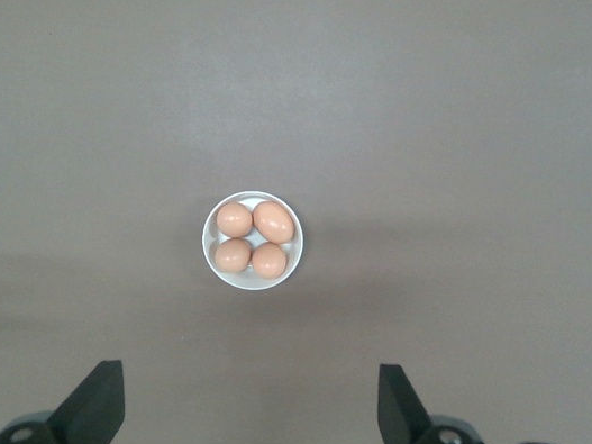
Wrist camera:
quick check: the bowl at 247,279 left or right of the tool tip
Left.
how far to the egg at 272,219 from gripper tips in each direction
Use centimeters.
Right 0.1cm, up 1.5cm, forward 35.3cm.
Is the bowl still farther away than 70cm along the line the tool tip is pointing?
No.
